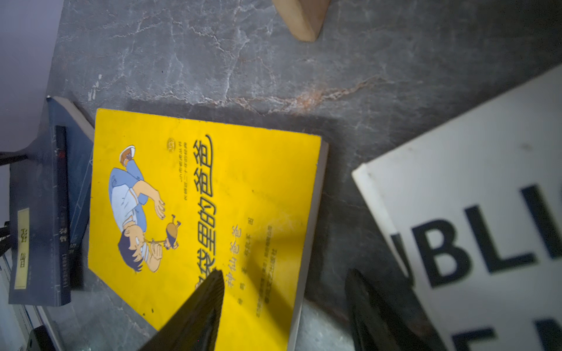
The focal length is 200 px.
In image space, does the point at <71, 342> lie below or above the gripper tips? below
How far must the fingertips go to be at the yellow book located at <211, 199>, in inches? 2.2
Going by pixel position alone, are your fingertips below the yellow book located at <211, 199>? yes
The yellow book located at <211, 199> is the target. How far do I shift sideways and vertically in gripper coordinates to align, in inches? left by 1.6 / up by 0.8
